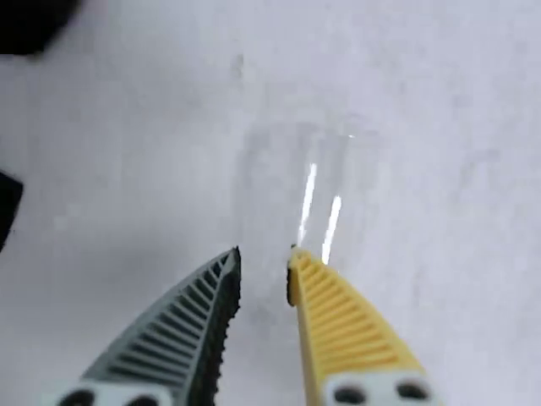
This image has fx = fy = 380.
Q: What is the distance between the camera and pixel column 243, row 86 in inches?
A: ~8 inches.
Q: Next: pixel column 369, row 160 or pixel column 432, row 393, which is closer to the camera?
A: Pixel column 432, row 393.
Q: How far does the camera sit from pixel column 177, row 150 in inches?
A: ~8 inches.
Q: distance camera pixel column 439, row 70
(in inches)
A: ~7 inches.
